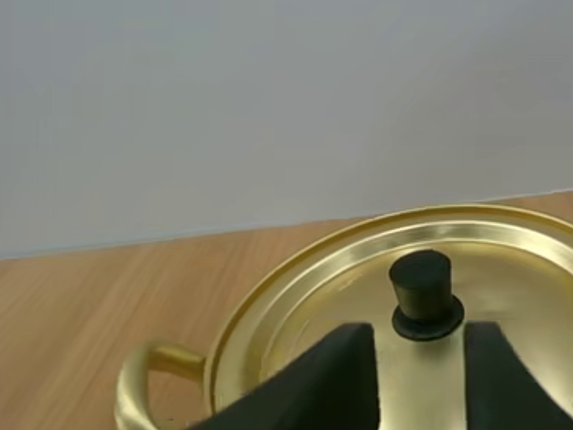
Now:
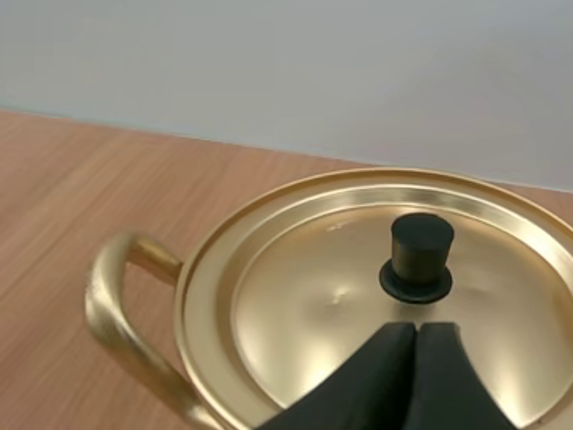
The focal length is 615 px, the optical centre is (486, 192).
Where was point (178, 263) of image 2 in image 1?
[201, 359]
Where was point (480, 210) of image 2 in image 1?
[478, 231]
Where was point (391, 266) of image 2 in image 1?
[400, 311]
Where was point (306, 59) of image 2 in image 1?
[291, 132]
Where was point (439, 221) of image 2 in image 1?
[435, 255]
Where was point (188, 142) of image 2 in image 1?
[205, 239]
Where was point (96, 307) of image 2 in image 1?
[126, 422]
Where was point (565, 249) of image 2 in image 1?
[571, 248]
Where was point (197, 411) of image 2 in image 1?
out of view
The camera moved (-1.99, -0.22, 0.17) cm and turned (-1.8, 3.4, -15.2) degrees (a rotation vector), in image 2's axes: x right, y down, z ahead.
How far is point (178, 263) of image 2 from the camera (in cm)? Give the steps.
In image 1: (201, 359)
Lens distortion: small
With the camera's turn undone = (201, 359) rotated by (1.8, -3.4, 15.2) degrees = (125, 256)
Shift in x = 125 − 178 = -53 px
Pixels from centre = 125 − 486 = -361 px
Depth = (focal length × move right − pixels from centre × move ahead) ÷ shift = (615 × (-1.99) − (-361) × 0.17) ÷ (-53) = (-1223.85 − (-61.37)) ÷ (-53) = -1162.48 ÷ (-53) = 21.9 cm
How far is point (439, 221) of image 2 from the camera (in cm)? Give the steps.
In image 1: (435, 255)
Lens distortion: small
With the camera's turn undone = (435, 255) rotated by (1.8, -3.4, 15.2) degrees = (386, 216)
Shift in x = 386 − 439 = -53 px
Pixels from centre = 386 − 486 = -100 px
Depth = (focal length × move right − pixels from centre × move ahead) ÷ shift = (615 × (-1.99) − (-100) × 0.17) ÷ (-53) = (-1223.85 − (-17)) ÷ (-53) = -1206.85 ÷ (-53) = 22.8 cm
